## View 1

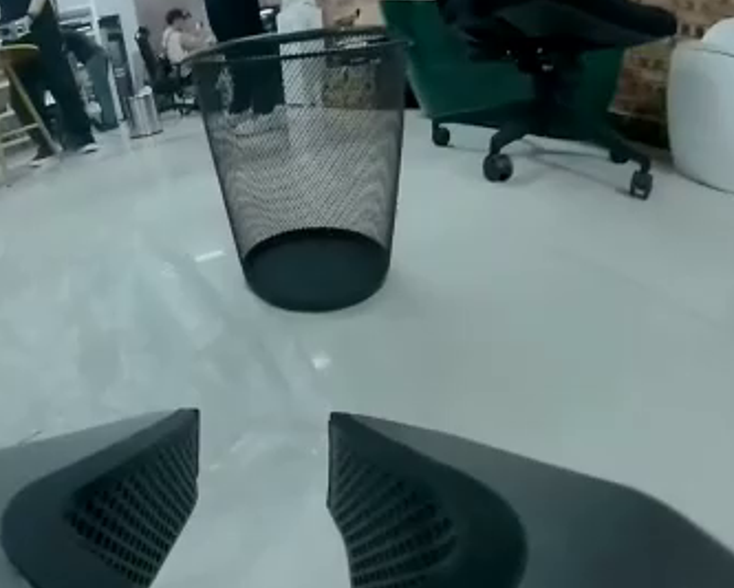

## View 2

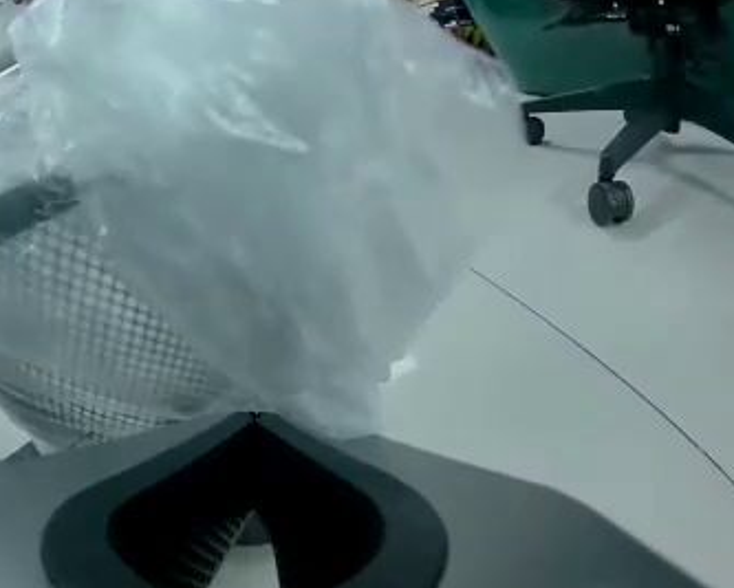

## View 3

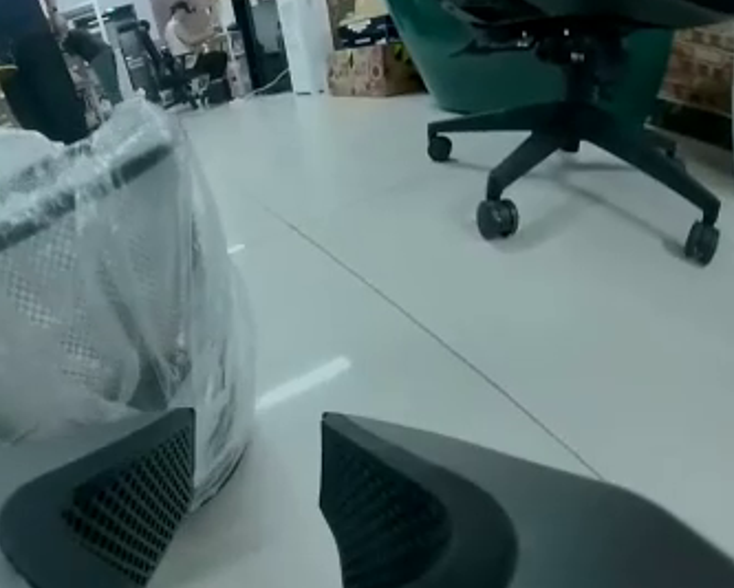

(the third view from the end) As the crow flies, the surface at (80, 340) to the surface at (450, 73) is 1713 millimetres.
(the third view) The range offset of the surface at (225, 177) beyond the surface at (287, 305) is 444 millimetres.
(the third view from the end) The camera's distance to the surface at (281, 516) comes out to 196 millimetres.
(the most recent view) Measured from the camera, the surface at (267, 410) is 322 millimetres away.
